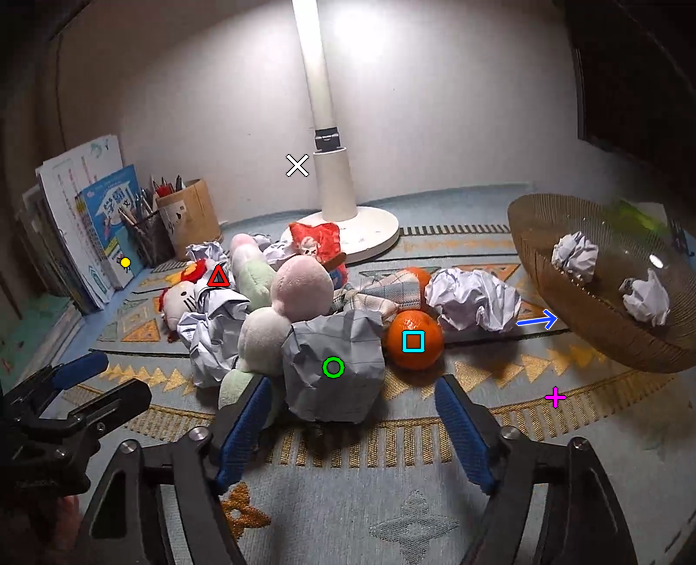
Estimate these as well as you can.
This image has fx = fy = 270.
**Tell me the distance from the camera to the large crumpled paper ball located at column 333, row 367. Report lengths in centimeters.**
13.3 cm

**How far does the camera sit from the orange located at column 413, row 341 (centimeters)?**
16.4 cm

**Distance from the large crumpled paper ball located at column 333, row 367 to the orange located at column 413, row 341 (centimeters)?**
5.8 cm

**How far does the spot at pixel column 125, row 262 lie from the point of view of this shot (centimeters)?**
37.4 cm

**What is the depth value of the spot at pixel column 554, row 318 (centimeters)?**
19.3 cm

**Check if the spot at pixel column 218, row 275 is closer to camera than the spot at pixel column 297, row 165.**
Yes

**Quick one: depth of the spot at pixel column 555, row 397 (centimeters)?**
13.9 cm

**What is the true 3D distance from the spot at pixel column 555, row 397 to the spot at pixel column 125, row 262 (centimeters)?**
63.5 cm

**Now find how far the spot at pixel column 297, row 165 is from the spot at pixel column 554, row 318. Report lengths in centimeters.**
40.6 cm

